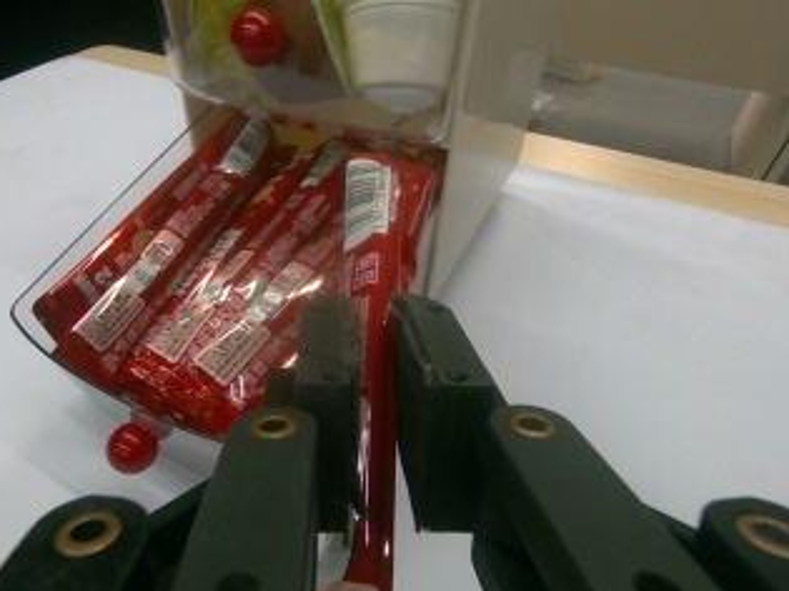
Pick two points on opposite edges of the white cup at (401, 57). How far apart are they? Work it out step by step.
Physical size ≈ 3.5 cm
Edge pixels: (349, 57), (454, 57)
Size in pixels = 454 − 349 = 105 px
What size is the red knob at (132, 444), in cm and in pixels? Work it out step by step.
Physical size ≈ 1.6 cm
Edge pixels: (132, 424), (132, 472)
Size in pixels = 472 − 424 = 48 px
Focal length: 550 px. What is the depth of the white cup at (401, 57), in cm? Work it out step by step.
Distance from the camera = focal length × physical size / size in pixels = 550 × 3.5 / 105 = 18.3 cm
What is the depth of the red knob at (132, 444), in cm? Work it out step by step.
Distance from the camera = focal length × physical size / size in pixels = 550 × 1.6 / 48 = 18.3 cm
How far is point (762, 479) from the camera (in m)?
0.209
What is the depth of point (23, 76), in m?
0.511
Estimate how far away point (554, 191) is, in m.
0.355
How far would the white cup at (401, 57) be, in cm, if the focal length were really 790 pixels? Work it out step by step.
Distance from the camera = focal length × physical size / size in pixels = 790 × 3.5 / 105 = 26.3 cm
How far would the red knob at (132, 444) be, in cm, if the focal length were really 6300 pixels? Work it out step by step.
Distance from the camera = focal length × physical size / size in pixels = 6300 × 1.6 / 48 = 210.0 cm
